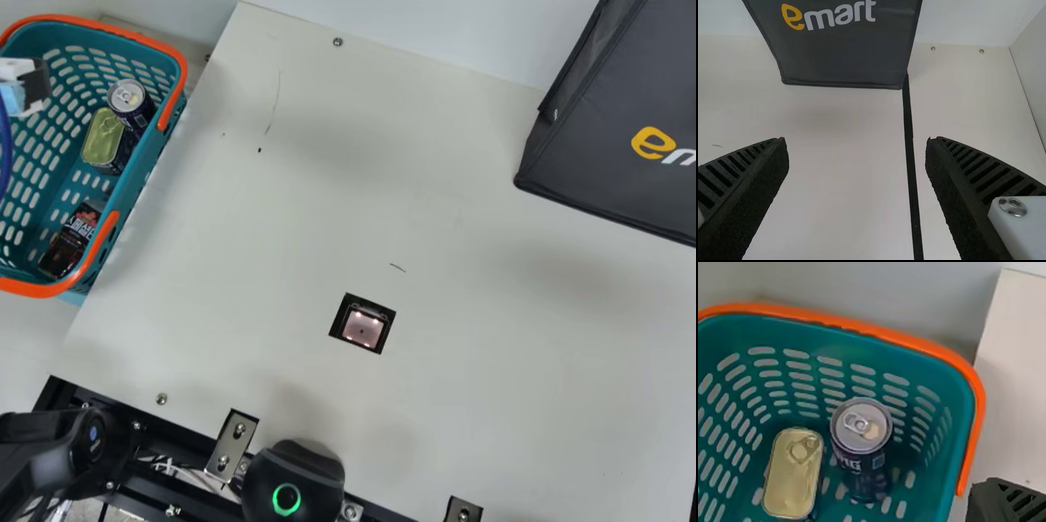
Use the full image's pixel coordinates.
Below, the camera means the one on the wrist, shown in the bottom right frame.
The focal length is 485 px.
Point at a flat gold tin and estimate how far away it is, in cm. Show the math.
Location: (792, 474)
Edge pixels: (785, 518), (799, 427)
Apparent span = sqrt((799 - 785)**2 + (518 - 427)**2) = 92 px
Actual span ~ 10.3 cm
Depth = focal length * actual span / apparent span = 485 * 10.3 / 92 = 54.3 cm
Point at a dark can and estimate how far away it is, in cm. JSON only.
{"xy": [862, 450], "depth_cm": 41.5}
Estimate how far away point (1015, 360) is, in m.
0.455
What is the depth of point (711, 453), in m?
0.488
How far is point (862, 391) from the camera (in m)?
0.497
